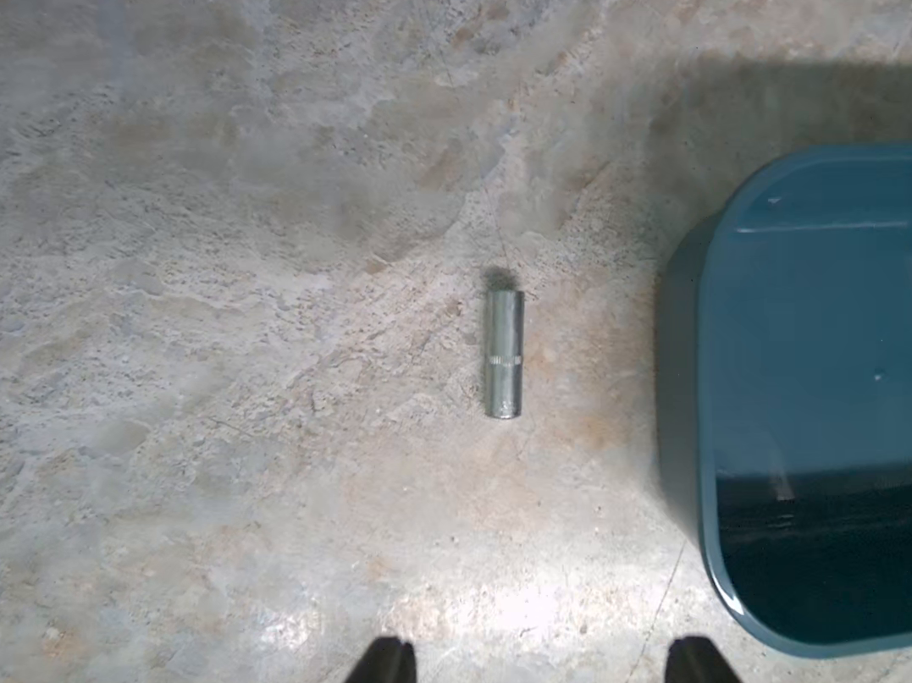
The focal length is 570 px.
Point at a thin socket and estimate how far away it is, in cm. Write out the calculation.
Location: (503, 339)
Edges: (502, 418), (505, 290)
Span in the image = √((505 − 502)² + (418 − 290)²) = 128 px
Actual span ≈ 4.7 cm
Distance = focal length × actual span / span in the image = 570 × 4.7 / 128 = 20.9 cm
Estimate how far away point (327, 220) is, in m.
0.220
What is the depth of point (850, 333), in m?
0.261
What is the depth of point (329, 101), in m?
0.218
